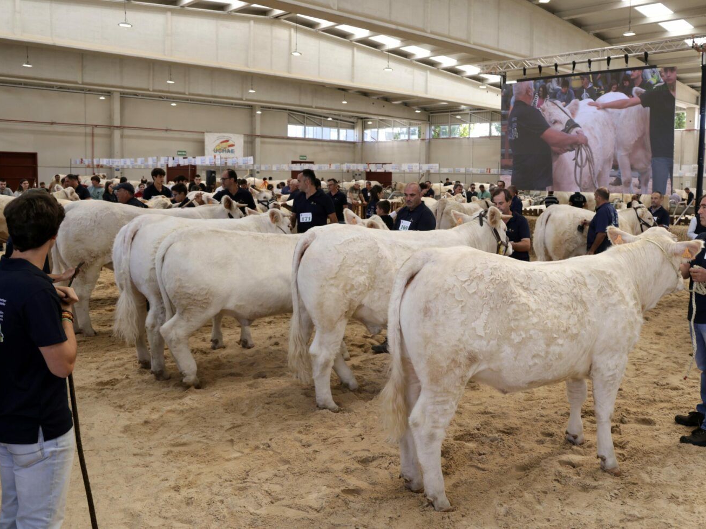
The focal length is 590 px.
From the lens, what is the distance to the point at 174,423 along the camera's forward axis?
489 cm

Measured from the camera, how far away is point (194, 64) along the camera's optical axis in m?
19.2

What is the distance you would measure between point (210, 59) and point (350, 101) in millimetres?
14300

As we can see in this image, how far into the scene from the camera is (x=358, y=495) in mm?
3738

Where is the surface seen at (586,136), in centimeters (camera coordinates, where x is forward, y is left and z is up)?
(1408, -560, 307)

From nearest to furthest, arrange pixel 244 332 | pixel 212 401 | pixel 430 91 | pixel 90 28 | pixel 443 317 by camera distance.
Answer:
pixel 443 317
pixel 212 401
pixel 244 332
pixel 90 28
pixel 430 91

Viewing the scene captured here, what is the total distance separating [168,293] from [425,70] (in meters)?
22.3

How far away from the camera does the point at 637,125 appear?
44.0 feet

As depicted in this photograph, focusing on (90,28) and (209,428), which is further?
(90,28)

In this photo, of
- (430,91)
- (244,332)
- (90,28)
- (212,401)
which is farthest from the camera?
(430,91)

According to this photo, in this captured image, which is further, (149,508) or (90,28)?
(90,28)

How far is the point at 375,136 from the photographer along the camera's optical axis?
4176cm

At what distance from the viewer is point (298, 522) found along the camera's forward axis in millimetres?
3428

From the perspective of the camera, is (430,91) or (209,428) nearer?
(209,428)

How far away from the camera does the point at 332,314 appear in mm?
4975

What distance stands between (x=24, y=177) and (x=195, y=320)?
26030 mm

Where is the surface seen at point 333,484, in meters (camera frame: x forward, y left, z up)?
(3.87, 0.12, -1.44)

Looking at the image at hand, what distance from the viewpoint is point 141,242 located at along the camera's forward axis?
19.4ft

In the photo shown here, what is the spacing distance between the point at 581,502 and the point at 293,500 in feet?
5.85

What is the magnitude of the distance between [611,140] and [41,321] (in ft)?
45.8

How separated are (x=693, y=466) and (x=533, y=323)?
1795 millimetres

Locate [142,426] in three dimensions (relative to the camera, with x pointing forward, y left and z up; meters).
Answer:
(4.82, 1.71, -1.32)

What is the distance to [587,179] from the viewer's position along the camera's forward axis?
14178 millimetres
